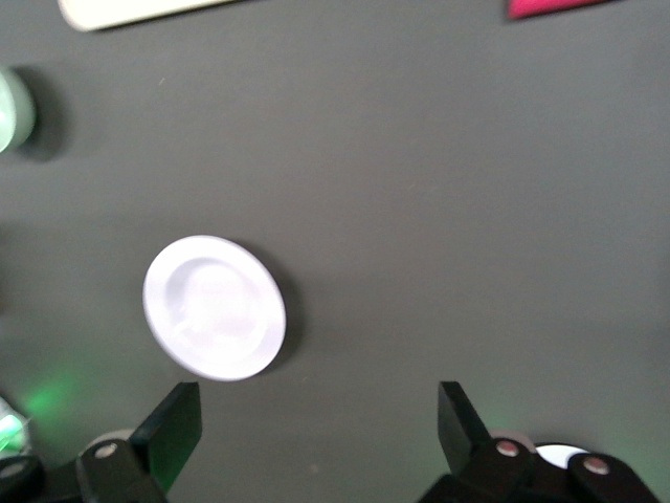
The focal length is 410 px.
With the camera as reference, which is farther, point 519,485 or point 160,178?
point 160,178

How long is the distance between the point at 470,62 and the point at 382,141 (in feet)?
0.420

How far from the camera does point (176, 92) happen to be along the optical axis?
1.739ft

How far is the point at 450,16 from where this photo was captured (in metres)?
0.435

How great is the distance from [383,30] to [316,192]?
0.202m

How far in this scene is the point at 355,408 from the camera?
60.5 cm

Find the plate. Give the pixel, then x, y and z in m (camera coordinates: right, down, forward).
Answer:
[214,305], at (-0.184, 0.078, 0.600)

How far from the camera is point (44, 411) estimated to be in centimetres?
77.6

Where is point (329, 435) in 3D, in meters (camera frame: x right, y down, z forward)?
(-0.014, 0.285, 0.632)

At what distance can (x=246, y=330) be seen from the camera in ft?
1.936

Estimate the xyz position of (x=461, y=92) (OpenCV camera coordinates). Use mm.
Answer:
(139, -181, 454)

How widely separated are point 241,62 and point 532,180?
378mm

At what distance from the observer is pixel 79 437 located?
30.50 inches

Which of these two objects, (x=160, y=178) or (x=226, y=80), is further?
(x=160, y=178)

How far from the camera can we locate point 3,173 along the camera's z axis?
24.87 inches

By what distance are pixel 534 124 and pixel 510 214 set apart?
10.3 cm

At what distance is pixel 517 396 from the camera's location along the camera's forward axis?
541mm

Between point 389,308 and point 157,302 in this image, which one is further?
point 157,302
